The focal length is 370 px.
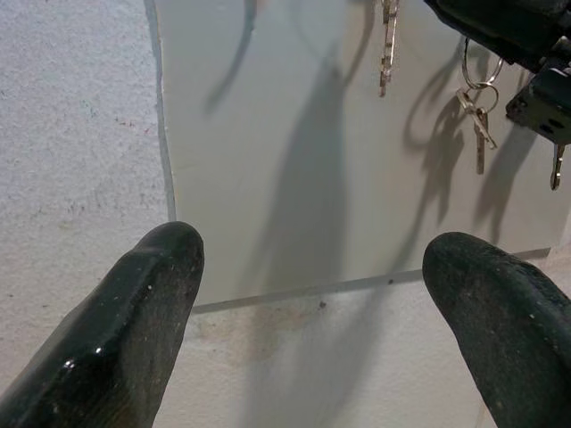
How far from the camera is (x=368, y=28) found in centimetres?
18.8

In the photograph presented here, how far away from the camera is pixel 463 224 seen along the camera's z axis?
255 millimetres

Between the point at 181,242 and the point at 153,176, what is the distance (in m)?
0.105

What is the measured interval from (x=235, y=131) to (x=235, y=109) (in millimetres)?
11

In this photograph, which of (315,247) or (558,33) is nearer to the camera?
(558,33)

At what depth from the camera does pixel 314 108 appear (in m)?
0.193

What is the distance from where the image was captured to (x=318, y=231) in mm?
220

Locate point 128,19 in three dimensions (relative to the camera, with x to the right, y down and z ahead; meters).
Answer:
(-0.069, -0.084, 0.156)

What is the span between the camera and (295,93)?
0.614 ft

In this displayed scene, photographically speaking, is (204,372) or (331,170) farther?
(204,372)

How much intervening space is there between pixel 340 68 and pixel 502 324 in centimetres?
15.6

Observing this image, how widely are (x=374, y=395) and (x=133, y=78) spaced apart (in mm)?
281

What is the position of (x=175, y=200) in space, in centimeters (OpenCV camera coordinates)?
(-5.8, -0.7, 18.7)

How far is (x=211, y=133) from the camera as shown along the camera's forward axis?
18.1cm

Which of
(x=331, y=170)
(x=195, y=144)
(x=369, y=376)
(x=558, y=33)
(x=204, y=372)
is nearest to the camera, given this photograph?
(x=558, y=33)

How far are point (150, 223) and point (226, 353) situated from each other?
0.100 metres

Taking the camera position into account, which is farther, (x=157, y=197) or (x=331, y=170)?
(x=331, y=170)

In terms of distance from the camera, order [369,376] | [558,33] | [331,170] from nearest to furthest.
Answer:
[558,33], [331,170], [369,376]

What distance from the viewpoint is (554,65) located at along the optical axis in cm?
12.7

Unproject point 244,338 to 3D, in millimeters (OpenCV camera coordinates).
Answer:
(-28, 80, 232)

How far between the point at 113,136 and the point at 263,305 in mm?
129

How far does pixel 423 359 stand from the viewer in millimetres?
296

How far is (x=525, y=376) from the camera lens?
0.210ft
